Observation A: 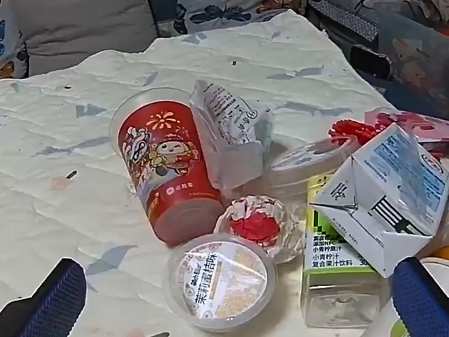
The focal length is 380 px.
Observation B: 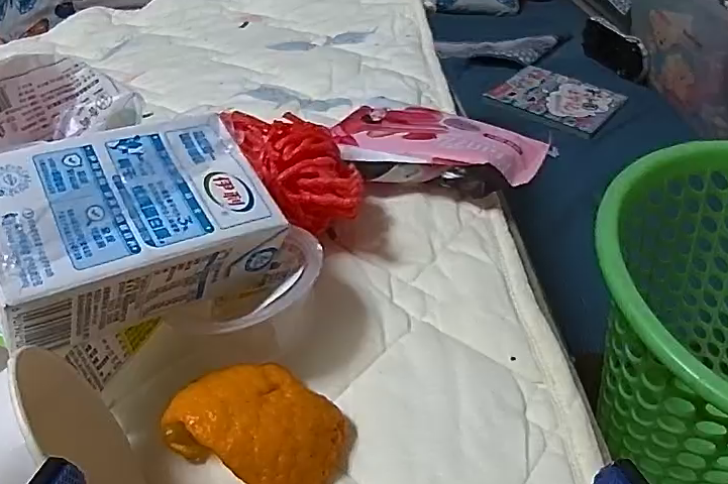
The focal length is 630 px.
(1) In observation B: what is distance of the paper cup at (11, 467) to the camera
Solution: 14.5cm
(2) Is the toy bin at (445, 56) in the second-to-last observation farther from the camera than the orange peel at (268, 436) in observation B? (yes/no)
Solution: yes
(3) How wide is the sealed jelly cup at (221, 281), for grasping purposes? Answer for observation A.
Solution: 6.7cm
